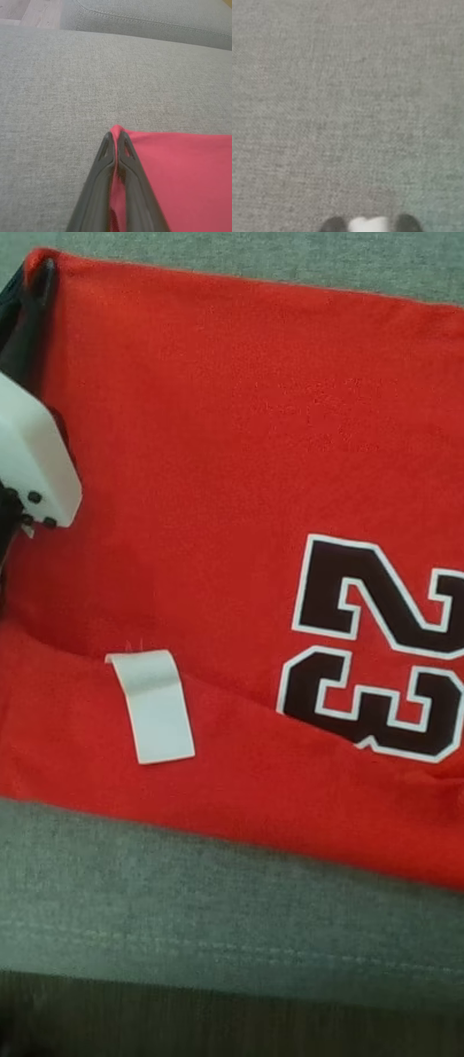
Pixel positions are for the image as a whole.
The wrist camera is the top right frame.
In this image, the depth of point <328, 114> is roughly 123 mm.
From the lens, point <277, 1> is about 178 mm away.
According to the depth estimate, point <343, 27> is 154 mm from the camera.
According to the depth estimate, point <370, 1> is 163 mm from the camera.
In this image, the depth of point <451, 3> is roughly 153 mm.
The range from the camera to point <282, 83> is 139 mm.
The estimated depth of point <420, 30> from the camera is 142 mm.
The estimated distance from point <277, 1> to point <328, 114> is 77 mm.
